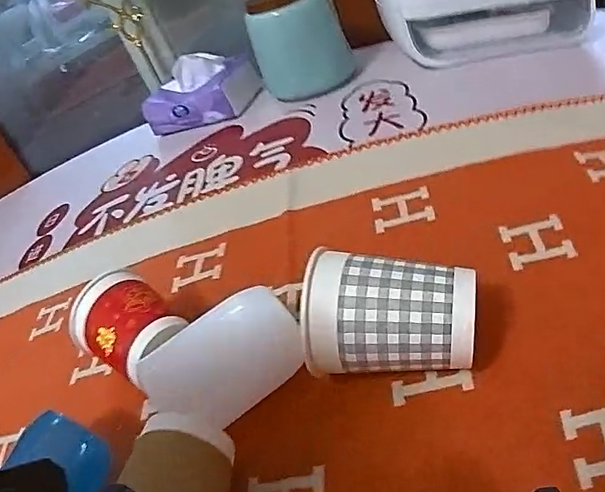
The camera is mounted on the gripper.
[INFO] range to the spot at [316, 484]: 250 millimetres.
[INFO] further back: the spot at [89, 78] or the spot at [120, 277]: The spot at [89, 78].
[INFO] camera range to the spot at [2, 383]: 425 millimetres.
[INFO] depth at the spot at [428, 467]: 236 millimetres.
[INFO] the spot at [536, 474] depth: 212 millimetres.
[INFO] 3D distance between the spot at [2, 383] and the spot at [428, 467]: 406 millimetres.
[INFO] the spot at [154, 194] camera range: 579 millimetres.
